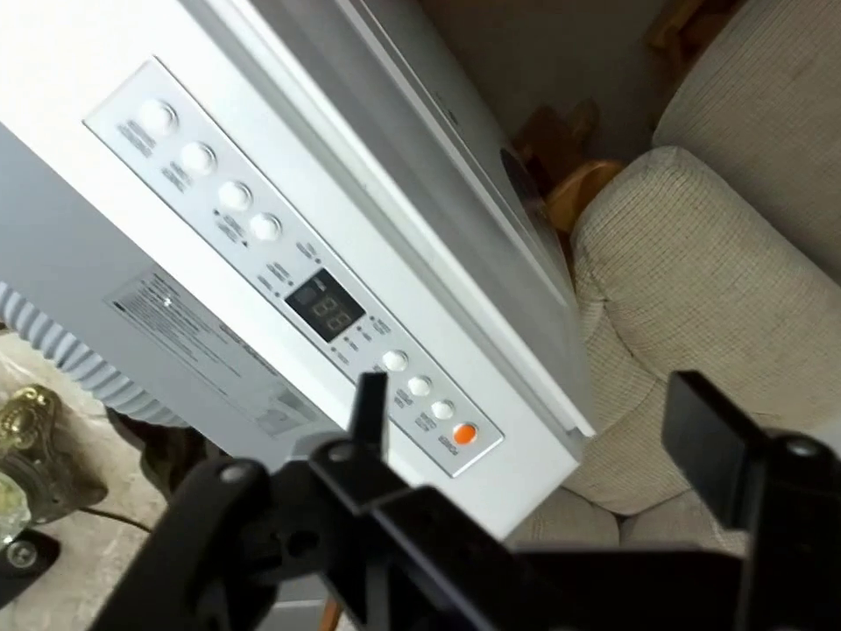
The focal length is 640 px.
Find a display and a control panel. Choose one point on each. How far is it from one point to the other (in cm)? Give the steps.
Display: at (326, 305), depth: about 36.5 cm
Control panel: at (285, 245), depth: about 34.4 cm
Offset in the image plane: about 3.7 cm
Depth offset = 36.5 - 34.4 = 2.1 cm
Straight-line distance = sqrt(offset in the image plane^2 + depth offset^2) = sqrt(3.7^2 + 2.1^2) = 4.3 cm
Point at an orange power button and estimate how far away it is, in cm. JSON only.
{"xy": [464, 434], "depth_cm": 42.6}
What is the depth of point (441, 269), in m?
0.38
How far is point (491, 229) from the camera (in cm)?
48.6
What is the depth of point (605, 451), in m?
0.99
